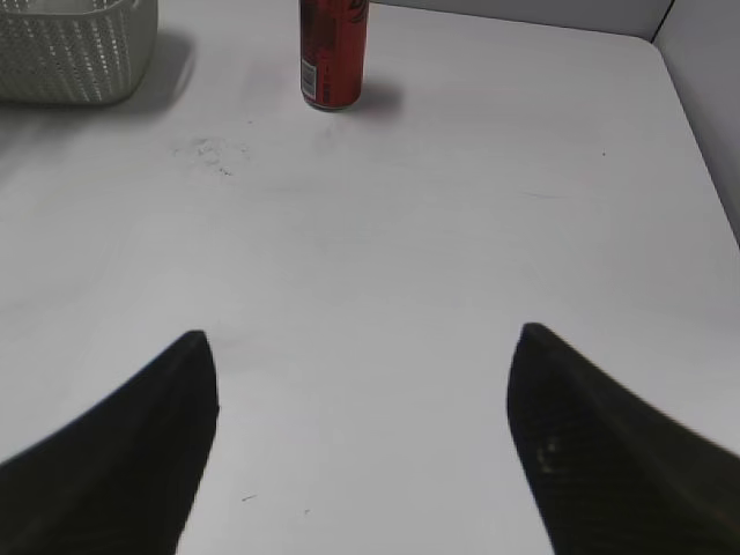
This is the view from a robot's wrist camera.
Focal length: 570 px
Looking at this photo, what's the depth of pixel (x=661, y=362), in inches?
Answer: 13.9 inches
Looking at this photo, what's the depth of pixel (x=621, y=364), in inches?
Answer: 13.8 inches
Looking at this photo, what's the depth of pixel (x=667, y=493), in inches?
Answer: 2.6 inches
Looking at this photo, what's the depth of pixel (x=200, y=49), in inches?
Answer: 21.0 inches
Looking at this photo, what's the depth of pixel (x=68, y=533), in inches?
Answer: 2.4 inches
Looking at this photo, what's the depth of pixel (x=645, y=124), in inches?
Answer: 20.0 inches
